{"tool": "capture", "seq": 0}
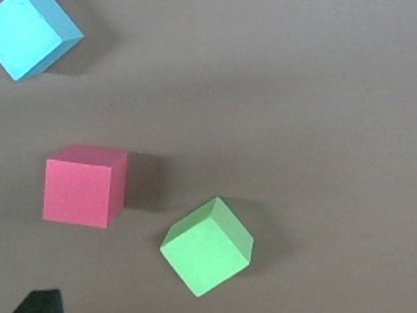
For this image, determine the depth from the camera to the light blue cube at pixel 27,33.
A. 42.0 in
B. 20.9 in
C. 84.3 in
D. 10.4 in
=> B
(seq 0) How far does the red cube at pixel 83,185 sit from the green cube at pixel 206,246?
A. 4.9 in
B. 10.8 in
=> A
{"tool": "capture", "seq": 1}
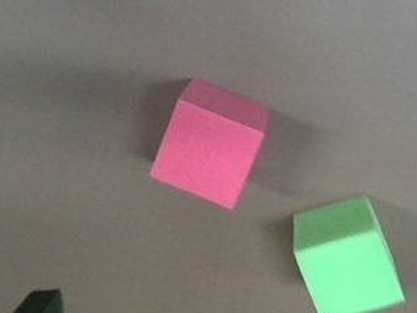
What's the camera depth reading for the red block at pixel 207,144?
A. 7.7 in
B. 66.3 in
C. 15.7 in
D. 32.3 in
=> C
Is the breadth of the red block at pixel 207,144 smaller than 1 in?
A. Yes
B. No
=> B
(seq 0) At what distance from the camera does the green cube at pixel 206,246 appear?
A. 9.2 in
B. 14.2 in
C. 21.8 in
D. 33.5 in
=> C
